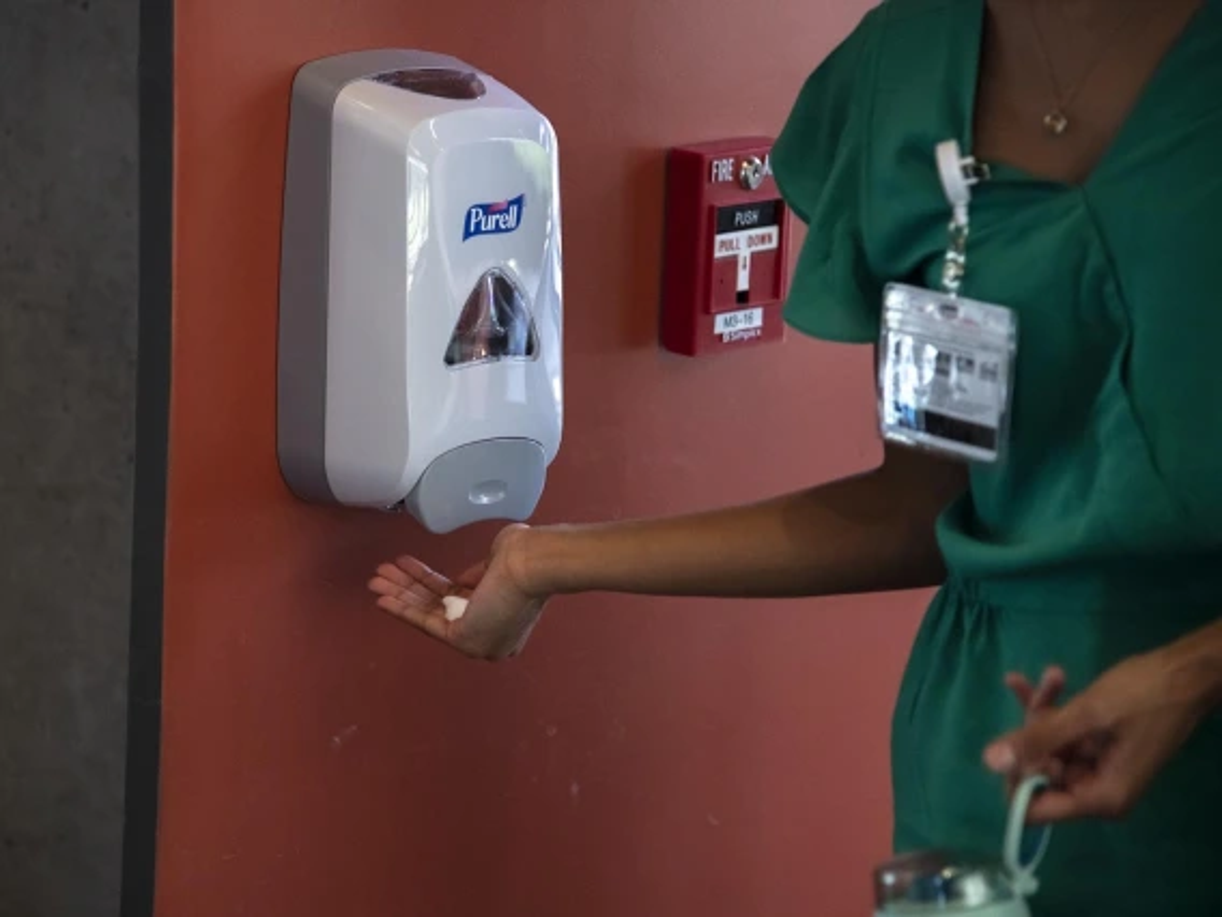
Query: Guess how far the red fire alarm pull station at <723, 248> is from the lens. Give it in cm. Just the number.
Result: 189
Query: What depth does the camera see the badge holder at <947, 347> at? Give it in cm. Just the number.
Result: 144
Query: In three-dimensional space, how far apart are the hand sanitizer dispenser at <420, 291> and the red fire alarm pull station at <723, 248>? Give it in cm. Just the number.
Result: 35
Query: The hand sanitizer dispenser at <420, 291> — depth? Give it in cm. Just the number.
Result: 159
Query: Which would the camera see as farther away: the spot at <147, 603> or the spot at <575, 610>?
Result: spot at <575, 610>
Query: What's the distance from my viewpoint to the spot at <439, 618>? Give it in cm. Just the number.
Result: 166
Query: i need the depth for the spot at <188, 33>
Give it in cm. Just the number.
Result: 156
